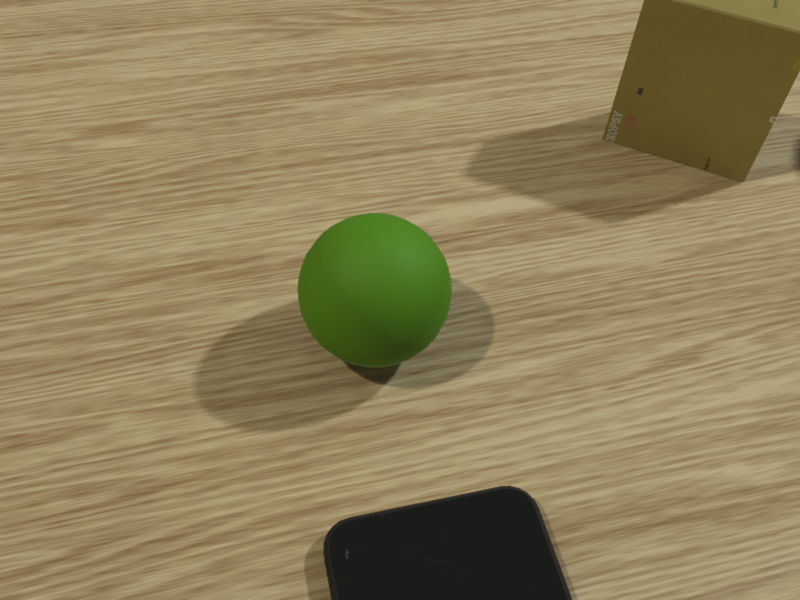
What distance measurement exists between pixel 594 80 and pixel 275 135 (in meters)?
0.175

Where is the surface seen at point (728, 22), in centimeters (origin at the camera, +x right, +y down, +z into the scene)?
(13.7, -11.5, 33.1)

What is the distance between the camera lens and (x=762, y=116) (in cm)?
35.4

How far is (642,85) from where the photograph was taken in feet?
1.206

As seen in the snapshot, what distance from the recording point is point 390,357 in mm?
280

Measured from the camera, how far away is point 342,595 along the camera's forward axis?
0.800 ft

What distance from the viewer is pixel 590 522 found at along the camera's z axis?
10.65 inches

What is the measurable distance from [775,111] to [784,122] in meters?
0.072

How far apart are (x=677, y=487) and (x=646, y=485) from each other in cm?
1.1

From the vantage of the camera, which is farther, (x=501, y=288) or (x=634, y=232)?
(x=634, y=232)

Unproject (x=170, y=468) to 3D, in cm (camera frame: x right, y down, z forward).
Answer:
(-8.0, 5.9, 27.7)

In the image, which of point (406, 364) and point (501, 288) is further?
point (501, 288)

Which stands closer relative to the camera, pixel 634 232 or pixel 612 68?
pixel 634 232

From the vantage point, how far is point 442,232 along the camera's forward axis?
354 millimetres

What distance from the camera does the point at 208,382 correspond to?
11.80 inches

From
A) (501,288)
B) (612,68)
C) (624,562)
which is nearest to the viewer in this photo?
(624,562)

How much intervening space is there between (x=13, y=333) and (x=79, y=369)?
0.034 m

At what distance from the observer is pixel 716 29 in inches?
13.19

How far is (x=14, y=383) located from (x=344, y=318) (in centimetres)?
13.0

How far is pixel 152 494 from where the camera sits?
271 millimetres

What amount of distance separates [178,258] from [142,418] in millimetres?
78

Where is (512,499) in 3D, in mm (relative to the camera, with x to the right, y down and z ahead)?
(38, 67, 266)

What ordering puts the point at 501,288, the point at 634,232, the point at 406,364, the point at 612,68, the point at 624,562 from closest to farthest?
the point at 624,562, the point at 406,364, the point at 501,288, the point at 634,232, the point at 612,68
